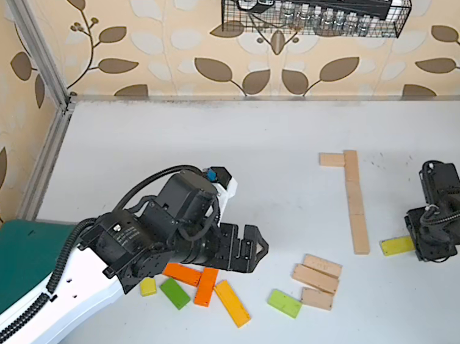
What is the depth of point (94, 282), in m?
0.47
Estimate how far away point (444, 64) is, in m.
1.18
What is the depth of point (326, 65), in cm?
118.2
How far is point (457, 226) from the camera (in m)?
0.69
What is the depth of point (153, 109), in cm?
123.2
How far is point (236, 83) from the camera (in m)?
1.23
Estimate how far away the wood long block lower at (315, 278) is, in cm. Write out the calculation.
Opposite edges: (293, 270), (337, 285)
Real size ≈ 9.2 cm
Size in pixels = sqrt((337 - 293)^2 + (285 - 270)^2) = 46 px
Focal length ≈ 450 px
Distance = focal length * real size / size in pixels = 450 * 9.2 / 46 = 90.0 cm
